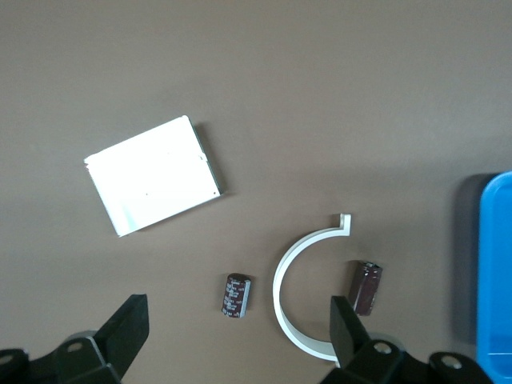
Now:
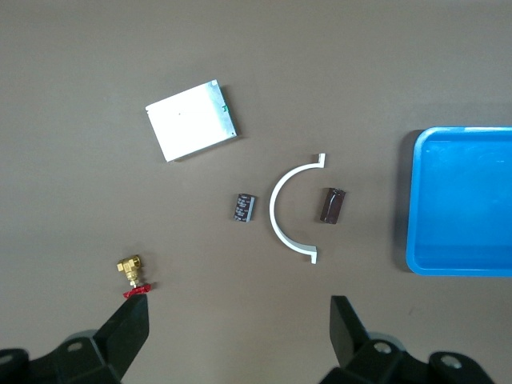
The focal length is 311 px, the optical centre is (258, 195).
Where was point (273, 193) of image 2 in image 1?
[277, 272]
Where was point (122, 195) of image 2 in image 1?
[60, 282]
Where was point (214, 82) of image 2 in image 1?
[185, 118]
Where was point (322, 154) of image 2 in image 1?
[347, 215]
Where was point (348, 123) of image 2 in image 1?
[380, 168]
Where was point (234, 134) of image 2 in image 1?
[216, 194]
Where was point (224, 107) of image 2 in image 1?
[200, 155]
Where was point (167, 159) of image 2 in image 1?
[119, 233]
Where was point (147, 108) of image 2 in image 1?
[87, 160]
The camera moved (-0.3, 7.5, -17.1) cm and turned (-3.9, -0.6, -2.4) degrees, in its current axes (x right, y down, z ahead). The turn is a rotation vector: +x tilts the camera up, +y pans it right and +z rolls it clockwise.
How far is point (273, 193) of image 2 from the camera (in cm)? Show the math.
Match in image 1: (277, 272)
Lens distortion: small
With the camera's turn undone = (277, 272) rotated by (3.9, 0.6, 2.4) degrees = (277, 251)
Parallax in y = 251 − 193 = 58 px
Pixels from centre = 251 − 195 = 56 px
Depth = (focal length × move down − pixels from centre × move ahead) / parallax = (311 × 7.5 − 56 × (-17.1)) / 58 = (2332.5 − (-957.6)) / 58 = 3290.1 / 58 = 56.7 cm
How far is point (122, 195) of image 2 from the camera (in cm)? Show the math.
Match in image 1: (60, 282)
Lens distortion: small
With the camera's turn undone = (60, 282) rotated by (3.9, 0.6, 2.4) degrees = (65, 251)
Parallax in x = 65 − 122 = -57 px
Pixels from centre = 65 − 258 = -193 px
Depth = (focal length × move right − pixels from centre × move ahead) / parallax = (311 × (-0.3) − (-193) × (-17.1)) / (-57) = (-93.3 − 3300.3) / (-57) = -3393.6 / (-57) = 59.5 cm
